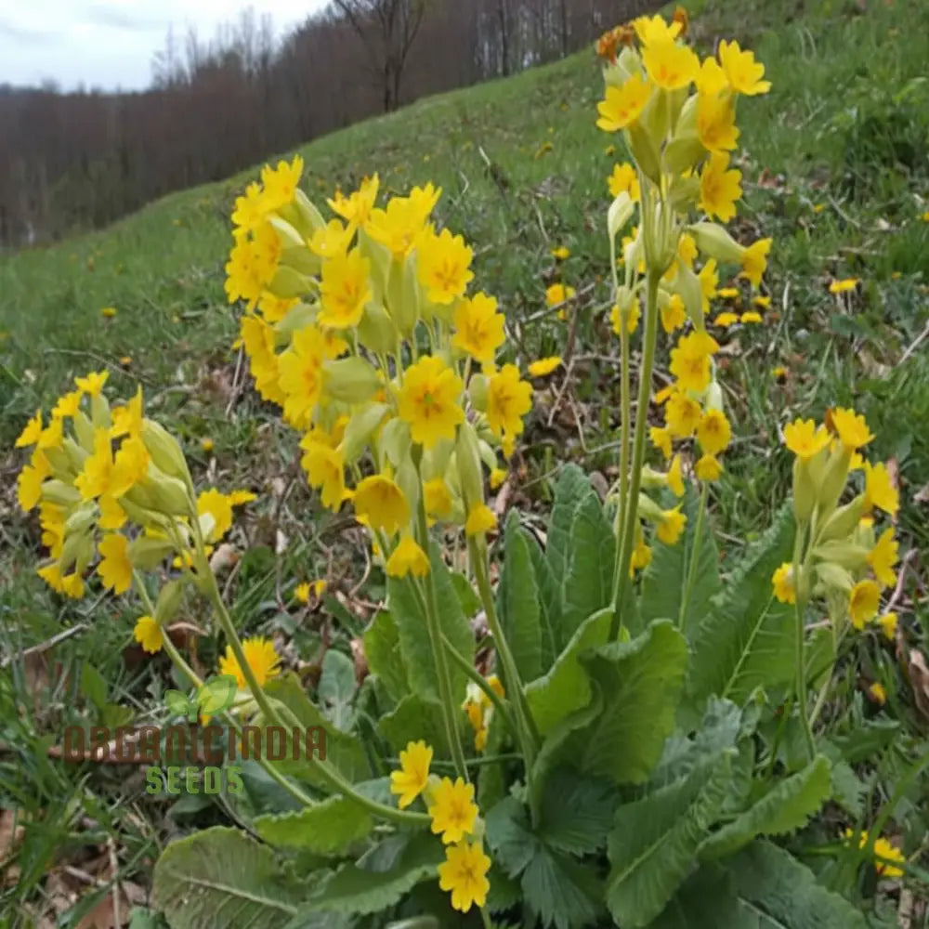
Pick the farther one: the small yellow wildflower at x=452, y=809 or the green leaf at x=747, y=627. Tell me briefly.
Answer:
the green leaf
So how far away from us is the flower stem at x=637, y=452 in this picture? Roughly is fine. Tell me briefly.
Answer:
I'd say 34 centimetres.
